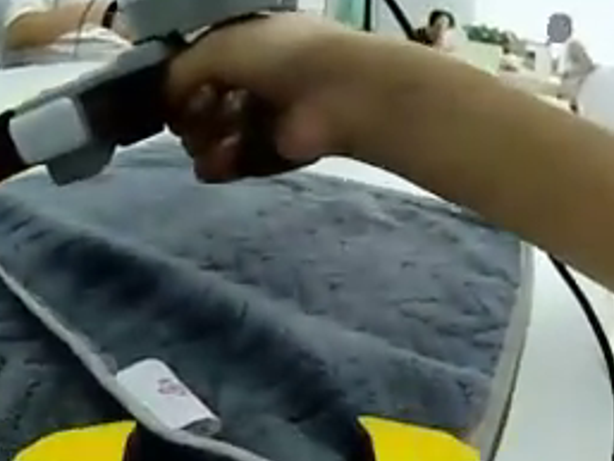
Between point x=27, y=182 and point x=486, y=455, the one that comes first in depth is point x=486, y=455.
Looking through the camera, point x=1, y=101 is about 627 millimeters away.
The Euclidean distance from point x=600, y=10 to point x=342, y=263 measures 5668 millimeters.
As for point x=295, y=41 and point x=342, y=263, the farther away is point x=342, y=263.
